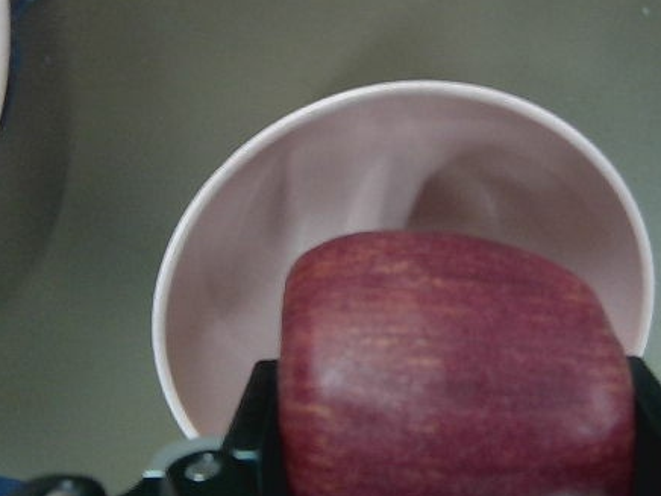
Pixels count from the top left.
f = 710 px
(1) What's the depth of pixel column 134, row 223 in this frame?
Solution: 212 mm
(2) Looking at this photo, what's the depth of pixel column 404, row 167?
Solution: 204 mm
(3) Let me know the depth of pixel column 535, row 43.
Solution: 197 mm
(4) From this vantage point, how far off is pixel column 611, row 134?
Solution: 209 mm
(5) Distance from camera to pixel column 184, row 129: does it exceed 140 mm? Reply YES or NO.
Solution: YES
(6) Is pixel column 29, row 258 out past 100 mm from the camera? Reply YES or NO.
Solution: YES
